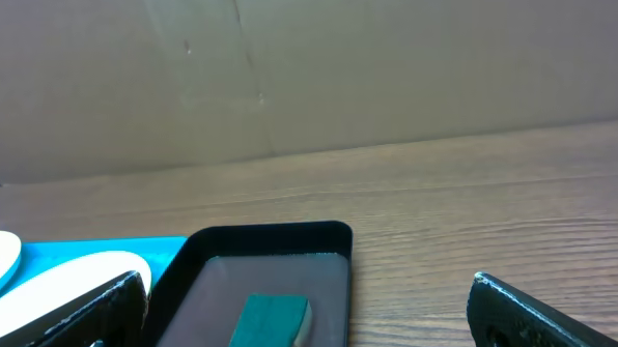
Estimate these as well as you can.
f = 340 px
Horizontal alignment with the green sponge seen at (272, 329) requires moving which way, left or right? left
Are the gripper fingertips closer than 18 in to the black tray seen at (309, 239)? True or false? true
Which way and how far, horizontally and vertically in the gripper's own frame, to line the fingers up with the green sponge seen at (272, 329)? 2.7 cm to the left, 15.7 cm down
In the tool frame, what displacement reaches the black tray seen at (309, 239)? 0.3 cm to the right, 15.7 cm down, 23.3 cm forward
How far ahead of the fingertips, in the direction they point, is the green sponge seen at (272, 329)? 11.6 cm
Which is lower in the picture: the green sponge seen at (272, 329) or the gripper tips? the green sponge seen at (272, 329)
